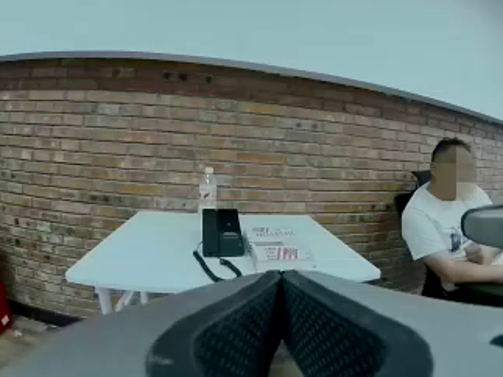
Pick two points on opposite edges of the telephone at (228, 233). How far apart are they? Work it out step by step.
Real span ≈ 11.9 cm
Endpoints: (203, 233), (242, 233)
Span in the image = 242 - 203 = 39 px
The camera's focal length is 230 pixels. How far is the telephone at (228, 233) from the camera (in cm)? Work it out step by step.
Distance = focal length × real span / span in the image = 230 × 11.9 / 39 = 70.2 cm
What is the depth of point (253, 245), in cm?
66.4
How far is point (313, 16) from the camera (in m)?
1.022
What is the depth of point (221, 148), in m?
1.085
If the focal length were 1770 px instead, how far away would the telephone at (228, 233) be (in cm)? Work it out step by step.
Distance = focal length × real span / span in the image = 1770 × 11.9 / 39 = 540.1 cm
